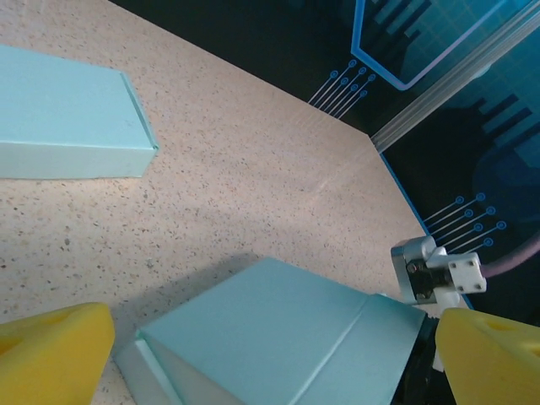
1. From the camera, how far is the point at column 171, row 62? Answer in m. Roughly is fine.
0.48 metres.
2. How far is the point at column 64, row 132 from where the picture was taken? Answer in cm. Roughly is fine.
25 centimetres.
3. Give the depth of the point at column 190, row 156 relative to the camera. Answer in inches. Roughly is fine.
15 inches.
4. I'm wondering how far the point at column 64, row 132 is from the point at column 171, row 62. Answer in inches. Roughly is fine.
11 inches.
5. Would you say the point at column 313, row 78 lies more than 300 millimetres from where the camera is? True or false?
True.
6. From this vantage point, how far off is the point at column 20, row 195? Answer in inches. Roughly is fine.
10 inches.
